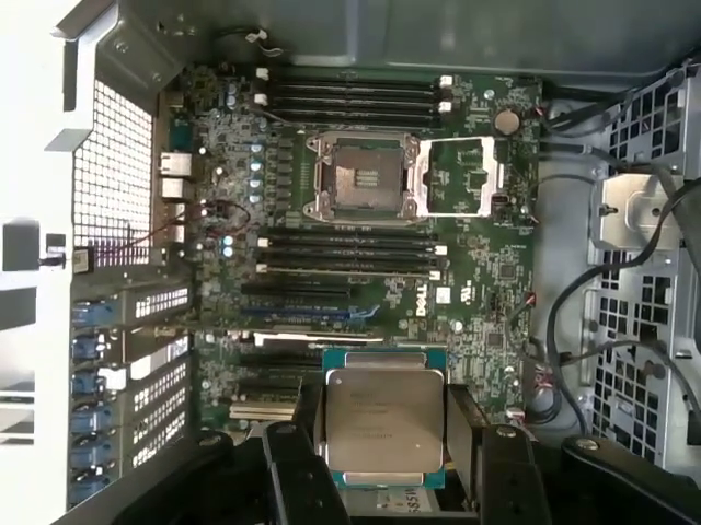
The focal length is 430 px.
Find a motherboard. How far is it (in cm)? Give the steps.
Location: (362, 199)
Edge pixels: (188, 247), (533, 257)
Size in pixels = √((533 − 188)² + (257 − 247)²) = 345 px
Real size ≈ 29.0 cm
Distance from the camera = focal length × real size / size in pixels = 430 × 29.0 / 345 = 36.1 cm
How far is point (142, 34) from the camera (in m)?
0.253
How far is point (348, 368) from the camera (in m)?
0.158
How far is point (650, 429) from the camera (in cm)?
30.6
